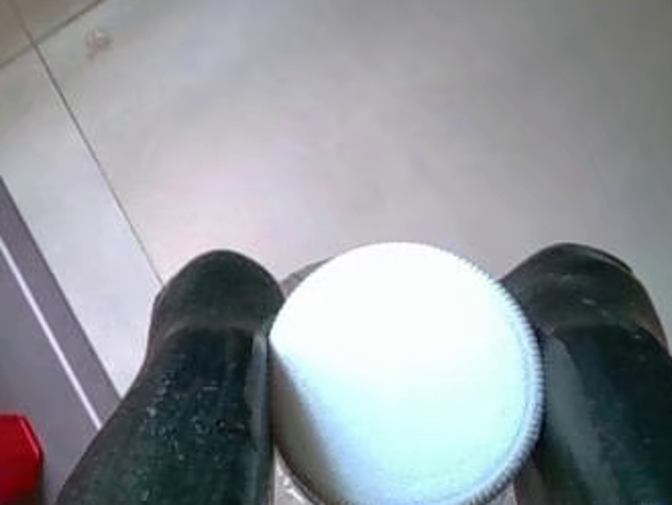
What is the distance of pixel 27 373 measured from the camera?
2.424ft

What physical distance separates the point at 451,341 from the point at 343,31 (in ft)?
2.192

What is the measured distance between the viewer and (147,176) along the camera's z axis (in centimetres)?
73.4

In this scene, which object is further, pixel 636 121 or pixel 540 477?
pixel 636 121

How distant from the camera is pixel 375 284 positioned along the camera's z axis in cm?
8.3

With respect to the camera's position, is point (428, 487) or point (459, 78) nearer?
point (428, 487)

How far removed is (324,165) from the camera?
0.704 metres

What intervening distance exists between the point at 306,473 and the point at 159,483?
2.1 cm

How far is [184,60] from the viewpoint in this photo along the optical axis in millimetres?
742

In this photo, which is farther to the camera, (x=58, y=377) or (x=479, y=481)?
(x=58, y=377)

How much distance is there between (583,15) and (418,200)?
205mm

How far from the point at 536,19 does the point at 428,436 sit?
66.4 centimetres

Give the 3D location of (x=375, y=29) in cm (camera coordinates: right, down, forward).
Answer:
(3.4, -19.4, 71.1)

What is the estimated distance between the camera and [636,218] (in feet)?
2.137

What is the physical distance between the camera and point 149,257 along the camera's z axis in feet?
2.383

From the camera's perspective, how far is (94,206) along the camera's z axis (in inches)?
29.18

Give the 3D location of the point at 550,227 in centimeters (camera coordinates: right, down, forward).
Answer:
(17.2, -2.1, 66.2)

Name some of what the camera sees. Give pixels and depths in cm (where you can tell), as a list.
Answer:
- floor tiles (491, 55): 68.8 cm
- clear bottle (404, 387)
